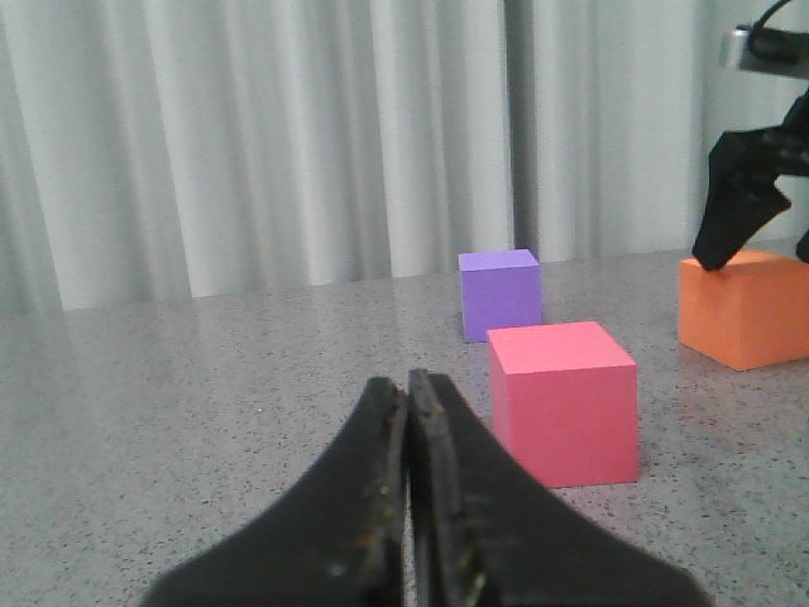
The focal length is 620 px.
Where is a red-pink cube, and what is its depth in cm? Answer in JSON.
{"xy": [563, 378], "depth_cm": 28.4}
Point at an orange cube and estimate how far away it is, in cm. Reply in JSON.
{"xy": [746, 310], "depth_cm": 39.4}
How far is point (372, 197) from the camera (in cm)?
72.7
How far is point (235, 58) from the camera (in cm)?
68.4
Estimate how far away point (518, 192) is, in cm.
73.2
